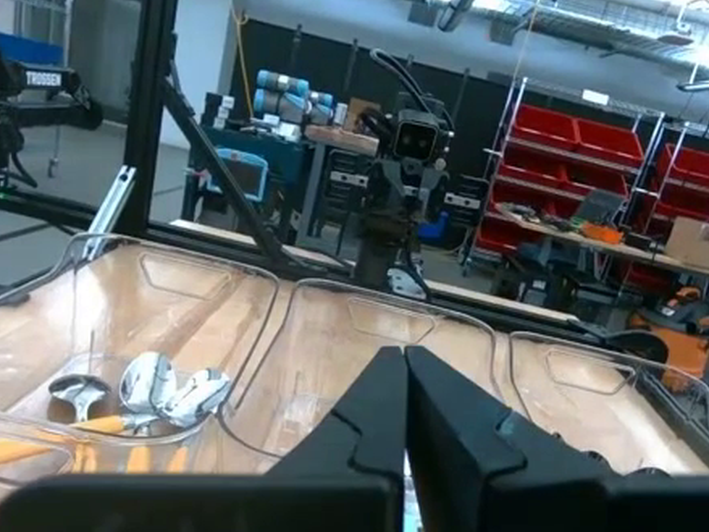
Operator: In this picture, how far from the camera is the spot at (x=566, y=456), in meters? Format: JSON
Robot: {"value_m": 0.062}
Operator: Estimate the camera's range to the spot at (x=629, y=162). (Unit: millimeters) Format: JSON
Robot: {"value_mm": 3578}
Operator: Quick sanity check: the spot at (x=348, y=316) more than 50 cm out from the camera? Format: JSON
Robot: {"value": true}
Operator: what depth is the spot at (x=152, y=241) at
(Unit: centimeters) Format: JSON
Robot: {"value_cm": 76.1}
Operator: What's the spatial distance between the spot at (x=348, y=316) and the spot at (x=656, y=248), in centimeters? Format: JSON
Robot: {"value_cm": 300.5}
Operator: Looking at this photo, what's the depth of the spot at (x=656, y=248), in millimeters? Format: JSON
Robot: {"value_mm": 3100}
